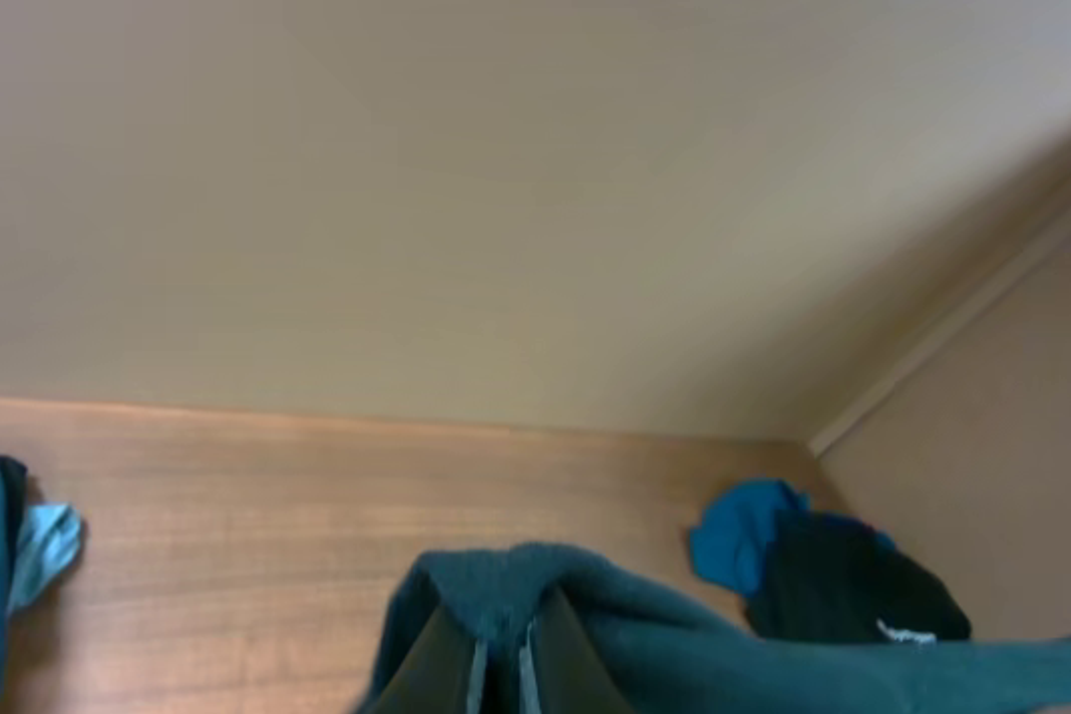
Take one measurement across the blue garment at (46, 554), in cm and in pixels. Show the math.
Actual span ≈ 7.9 cm
Edges: (41, 592), (54, 503)
Apparent span = √((54 − 41)² + (592 − 503)²) = 90 px
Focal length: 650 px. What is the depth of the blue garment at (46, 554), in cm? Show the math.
Depth = focal length × actual span / apparent span = 650 × 7.9 / 90 = 57.1 cm
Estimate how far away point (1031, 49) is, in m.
0.64
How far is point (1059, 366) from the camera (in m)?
0.85
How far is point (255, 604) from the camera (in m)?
0.64
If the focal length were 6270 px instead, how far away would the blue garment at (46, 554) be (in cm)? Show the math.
Depth = focal length × actual span / apparent span = 6270 × 7.9 / 90 = 550.4 cm
